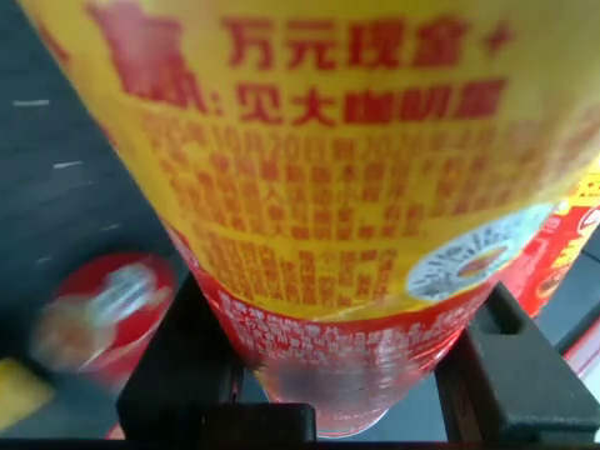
what is distance of the spot at (95, 348) to the camera
Options: 281 millimetres | 192 millimetres | 410 millimetres
281 millimetres
Quick one: the spot at (100, 269) or the spot at (16, 85), which is farther out from the camera?
Options: the spot at (100, 269) | the spot at (16, 85)
the spot at (100, 269)
How far does the spot at (95, 348) sit from the spot at (59, 260)?
Options: 29 millimetres | 56 millimetres | 214 millimetres | 110 millimetres
110 millimetres
Can you tell if the spot at (6, 216) is closer to the camera than the spot at (59, 260)?
Options: No | Yes
Yes
Work out how far the spot at (118, 245) is from the camera's viewpoint.
Options: 99 millimetres | 748 millimetres | 381 millimetres | 194 millimetres
381 millimetres
How far from the camera would you say the spot at (73, 294) is?
Options: 313 millimetres | 205 millimetres
313 millimetres
Find the distance between the spot at (16, 85) and the spot at (6, 216).
Options: 100 millimetres | 67 millimetres
100 millimetres
